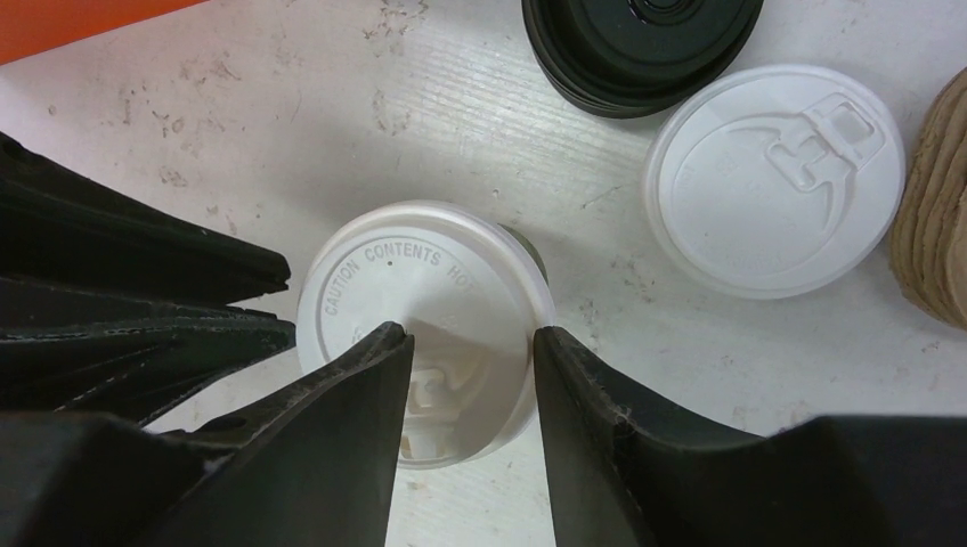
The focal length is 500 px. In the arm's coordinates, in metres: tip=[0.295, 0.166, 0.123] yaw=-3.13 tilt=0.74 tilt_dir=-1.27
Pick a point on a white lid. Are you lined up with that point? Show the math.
White lid: pixel (773, 179)
Going straight down, the gripper lands at: (469, 333)
Error right in the picture ≈ 0.098 m
Error up in the picture ≈ 0.046 m
Picture right, in the arm's axes = (cos(yaw), sin(yaw)) = (cos(-3.13), sin(-3.13)) = (-1.000, -0.012)
Picture up, in the arm's axes = (-sin(yaw), cos(yaw)) = (0.012, -1.000)
Move = error right × picture right + error up × picture up = 0.098 × (-1.000, -0.012) + 0.046 × (0.012, -1.000) = (-0.097, -0.047) m
Goal = tip + move = (0.295, 0.166) + (-0.097, -0.047) = (0.198, 0.119) m
Distance to move = √((-0.097)² + (-0.047)²) = 0.108 m
Lined up (within 0.02 m)? 0.108 ≥ 0.02, so no
